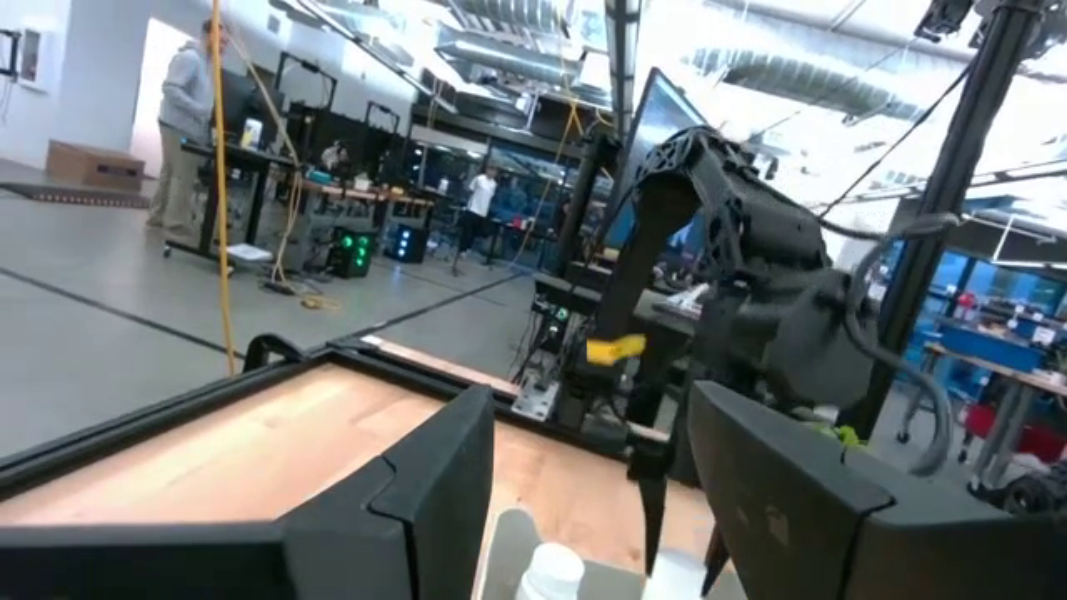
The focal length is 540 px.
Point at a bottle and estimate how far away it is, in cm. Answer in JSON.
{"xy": [554, 574], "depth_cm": 35.8}
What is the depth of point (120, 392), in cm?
214.3
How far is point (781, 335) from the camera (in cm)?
29.4
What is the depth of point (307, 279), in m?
4.372
